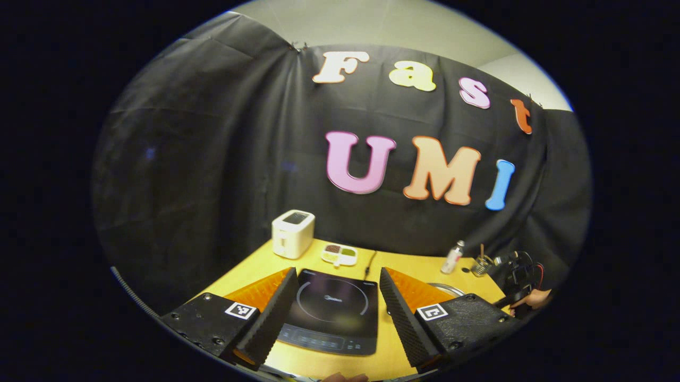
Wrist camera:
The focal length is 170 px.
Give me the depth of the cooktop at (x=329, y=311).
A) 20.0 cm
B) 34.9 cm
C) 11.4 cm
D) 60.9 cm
B
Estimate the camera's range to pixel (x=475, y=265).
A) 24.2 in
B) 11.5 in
A
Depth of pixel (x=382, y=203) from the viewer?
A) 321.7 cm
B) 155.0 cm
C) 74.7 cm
C
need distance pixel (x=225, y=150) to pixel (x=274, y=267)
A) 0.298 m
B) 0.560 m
B
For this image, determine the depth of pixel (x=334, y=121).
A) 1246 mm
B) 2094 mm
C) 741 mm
C
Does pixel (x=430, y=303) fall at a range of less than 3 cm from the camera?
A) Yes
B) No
B
